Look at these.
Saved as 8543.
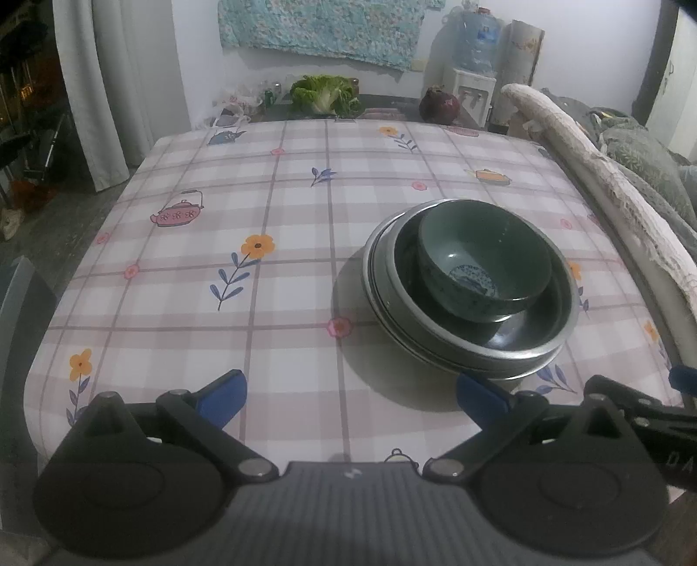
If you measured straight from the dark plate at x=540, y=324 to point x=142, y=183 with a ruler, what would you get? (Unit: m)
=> around 0.561 m
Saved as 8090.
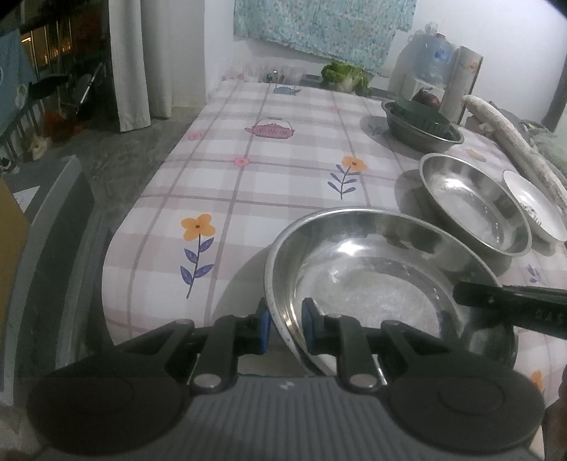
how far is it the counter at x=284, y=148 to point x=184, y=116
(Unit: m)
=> around 1.475 m
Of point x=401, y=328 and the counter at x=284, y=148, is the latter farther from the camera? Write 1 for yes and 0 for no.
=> 1
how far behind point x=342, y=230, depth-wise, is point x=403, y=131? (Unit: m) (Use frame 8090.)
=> around 0.174 m
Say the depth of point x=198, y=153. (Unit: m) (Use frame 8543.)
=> around 0.465 m
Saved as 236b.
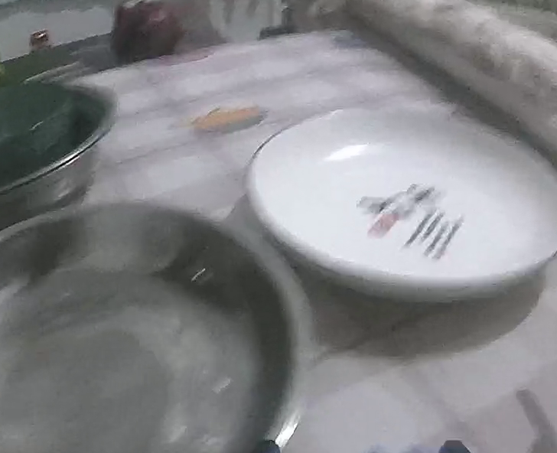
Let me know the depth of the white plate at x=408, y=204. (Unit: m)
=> around 0.344 m
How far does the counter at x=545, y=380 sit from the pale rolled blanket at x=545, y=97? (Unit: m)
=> around 0.296 m
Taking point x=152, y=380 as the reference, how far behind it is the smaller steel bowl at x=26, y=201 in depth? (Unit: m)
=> around 0.082 m
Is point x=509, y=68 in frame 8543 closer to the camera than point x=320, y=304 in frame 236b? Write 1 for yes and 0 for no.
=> 0
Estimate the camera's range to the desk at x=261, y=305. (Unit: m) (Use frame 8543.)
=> around 0.286 m
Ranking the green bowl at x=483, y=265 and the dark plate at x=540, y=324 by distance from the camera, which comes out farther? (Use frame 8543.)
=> the green bowl
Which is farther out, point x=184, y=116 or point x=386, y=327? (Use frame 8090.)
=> point x=184, y=116
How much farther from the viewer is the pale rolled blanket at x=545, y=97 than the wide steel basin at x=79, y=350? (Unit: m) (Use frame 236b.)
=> around 0.183 m
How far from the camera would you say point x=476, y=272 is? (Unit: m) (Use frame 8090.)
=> around 0.185 m
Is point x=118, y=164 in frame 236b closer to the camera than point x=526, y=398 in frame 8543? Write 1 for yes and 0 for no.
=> 0
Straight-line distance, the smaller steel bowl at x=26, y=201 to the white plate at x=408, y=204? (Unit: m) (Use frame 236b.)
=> around 0.235 m
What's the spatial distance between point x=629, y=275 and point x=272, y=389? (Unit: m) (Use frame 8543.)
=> around 0.498 m
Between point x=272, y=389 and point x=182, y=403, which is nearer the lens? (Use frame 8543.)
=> point x=182, y=403
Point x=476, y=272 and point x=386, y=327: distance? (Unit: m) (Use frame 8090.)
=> around 0.158 m
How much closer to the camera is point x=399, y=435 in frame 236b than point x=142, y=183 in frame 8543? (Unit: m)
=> 0.197 m
